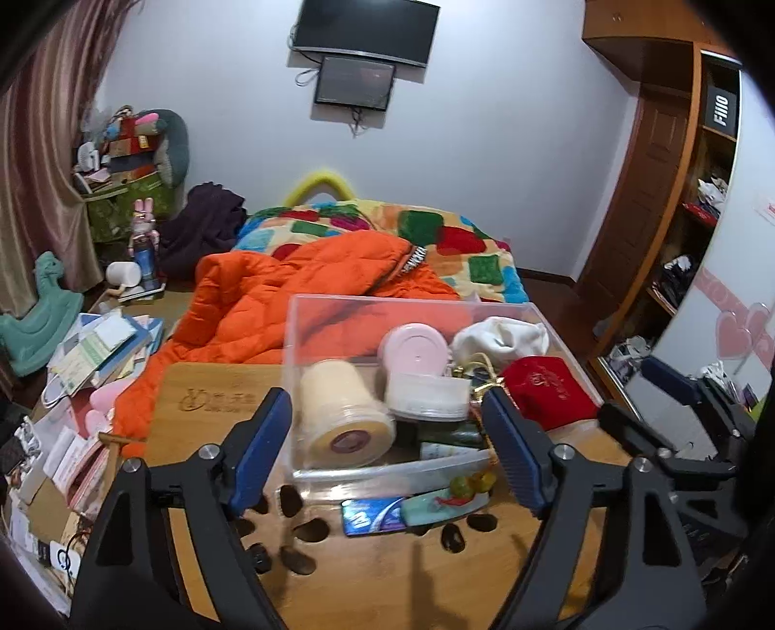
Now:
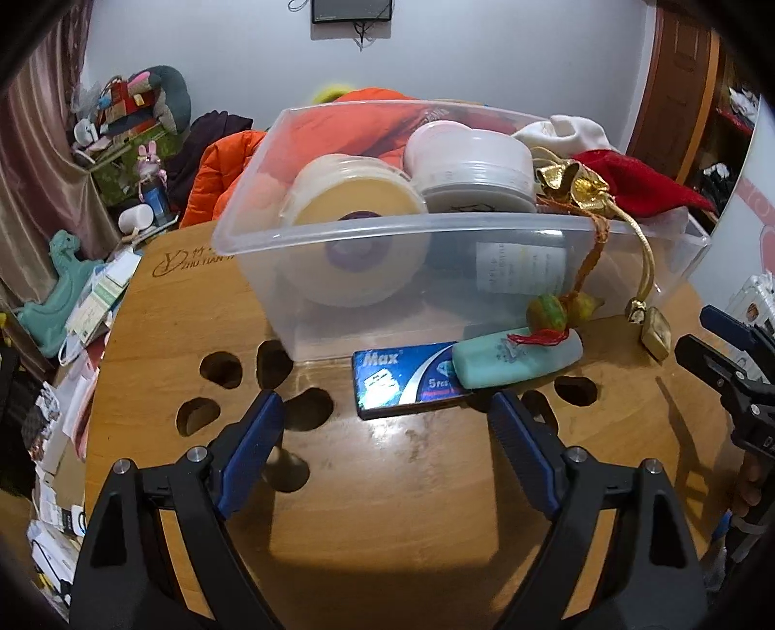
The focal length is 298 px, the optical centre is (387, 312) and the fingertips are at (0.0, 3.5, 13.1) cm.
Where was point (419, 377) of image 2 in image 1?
[382, 517]
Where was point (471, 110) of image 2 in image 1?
[437, 308]
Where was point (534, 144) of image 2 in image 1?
[479, 349]
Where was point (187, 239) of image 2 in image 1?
[207, 378]
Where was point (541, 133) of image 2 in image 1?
[489, 334]
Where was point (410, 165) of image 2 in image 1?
[385, 364]
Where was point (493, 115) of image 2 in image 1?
[455, 309]
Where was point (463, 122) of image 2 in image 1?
[429, 321]
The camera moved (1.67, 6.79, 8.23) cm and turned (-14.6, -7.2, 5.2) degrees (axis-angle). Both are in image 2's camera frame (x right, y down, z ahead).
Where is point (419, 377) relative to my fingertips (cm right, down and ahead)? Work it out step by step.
Same point in image 1: (382, 517)
Lens distortion: too large to triangulate
Depth by eye ≈ 11.9 cm
Right of the camera = (x - centre x) · depth / focal length = (419 - 387) · 11.9 / 298 = 1.3 cm
Down from the camera = (y - centre y) · depth / focal length = (377 - 312) · 11.9 / 298 = 2.6 cm
Offset = (right, down, depth) - fingertips = (1.3, 2.6, 11.9) - (0.0, 3.5, 13.1) = (1.3, -0.9, -1.2) cm
Is that point where the fingertips would close? maybe
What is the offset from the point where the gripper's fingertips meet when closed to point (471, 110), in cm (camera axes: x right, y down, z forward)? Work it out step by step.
Same point in image 1: (437, 308)
Lens distortion: too large to triangulate
Depth by eye ≈ 17.3 cm
Right of the camera ≈ 6.0 cm
Down from the camera ≈ -14.7 cm
Offset = (right, down, depth) - fingertips = (6.0, -14.7, 17.3) - (0.0, 3.5, 13.1) = (6.0, -18.2, 4.2) cm
Is that point where the fingertips would close? no
